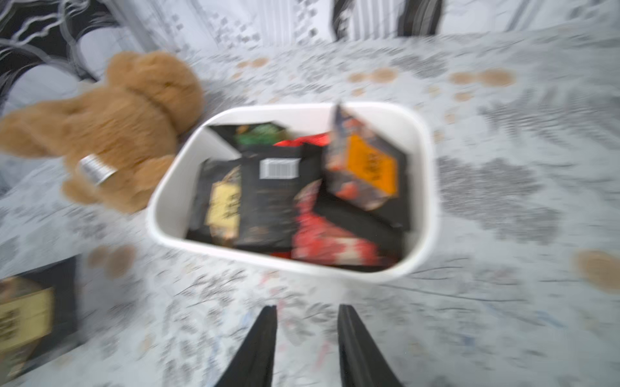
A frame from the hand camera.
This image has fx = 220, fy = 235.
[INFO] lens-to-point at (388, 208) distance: 16.9 centimetres.
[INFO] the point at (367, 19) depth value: 39.8 centimetres.
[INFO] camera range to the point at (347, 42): 42.2 centimetres.
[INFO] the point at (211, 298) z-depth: 21.2 centimetres.
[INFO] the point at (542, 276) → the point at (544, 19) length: 37.8 centimetres.
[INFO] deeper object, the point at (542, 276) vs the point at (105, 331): The point at (105, 331).
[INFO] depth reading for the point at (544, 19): 32.1 centimetres.
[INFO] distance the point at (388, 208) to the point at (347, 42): 38.1 centimetres.
